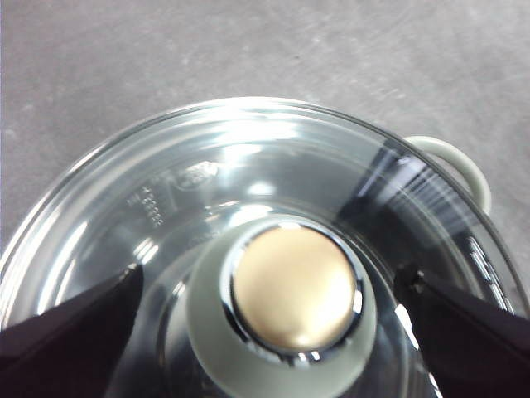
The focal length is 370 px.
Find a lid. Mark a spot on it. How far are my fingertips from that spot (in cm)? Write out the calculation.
Where the fingertips would meet: at (270, 275), depth ≈ 13.3 cm
Lid: at (190, 202), depth ≈ 22.4 cm
Forward = object depth − fingertip depth = 22.4 − 13.3 = 9.1 cm
Right of the fingertips ≈ -4.8 cm
Down from the fingertips ≈ -2.5 cm
Straight-line distance = √(forward² + right² + down²) = √(9.1² + (-4.8)² + (-2.5)²) = 10.6 cm
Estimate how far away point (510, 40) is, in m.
0.488
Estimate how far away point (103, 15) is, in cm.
43.1
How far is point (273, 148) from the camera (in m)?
0.228
